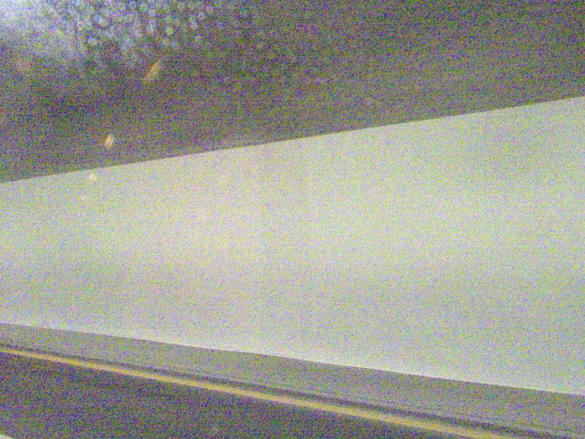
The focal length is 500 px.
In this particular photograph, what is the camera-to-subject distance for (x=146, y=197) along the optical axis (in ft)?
28.6

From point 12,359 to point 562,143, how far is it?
782 cm

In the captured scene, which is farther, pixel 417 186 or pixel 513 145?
pixel 417 186

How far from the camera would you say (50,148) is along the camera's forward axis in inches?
380

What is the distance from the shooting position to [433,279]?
6066 mm

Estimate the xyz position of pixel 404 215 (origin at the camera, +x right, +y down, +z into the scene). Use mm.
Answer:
(1424, -39, 6329)

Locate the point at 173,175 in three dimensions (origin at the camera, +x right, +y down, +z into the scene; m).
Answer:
(-1.98, -0.70, 8.31)

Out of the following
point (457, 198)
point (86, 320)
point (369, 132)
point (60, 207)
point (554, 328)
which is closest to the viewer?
point (554, 328)

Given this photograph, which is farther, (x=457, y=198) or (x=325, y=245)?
(x=325, y=245)

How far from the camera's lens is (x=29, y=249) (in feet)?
35.0

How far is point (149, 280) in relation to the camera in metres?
8.67

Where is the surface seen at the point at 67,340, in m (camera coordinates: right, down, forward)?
(-3.96, 2.05, 8.58)

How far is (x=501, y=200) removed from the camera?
5.74 meters

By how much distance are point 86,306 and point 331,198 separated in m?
5.50

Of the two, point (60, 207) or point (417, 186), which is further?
point (60, 207)

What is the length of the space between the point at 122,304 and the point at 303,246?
3862 mm

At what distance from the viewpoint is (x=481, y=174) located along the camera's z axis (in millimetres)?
5813

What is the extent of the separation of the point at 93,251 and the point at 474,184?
7.13 metres

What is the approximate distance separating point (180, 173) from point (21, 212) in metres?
4.84

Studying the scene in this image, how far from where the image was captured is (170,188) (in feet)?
27.6

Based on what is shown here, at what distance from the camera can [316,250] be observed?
7.00 metres

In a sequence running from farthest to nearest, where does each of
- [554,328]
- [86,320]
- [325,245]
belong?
1. [86,320]
2. [325,245]
3. [554,328]

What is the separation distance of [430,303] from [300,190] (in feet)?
7.69
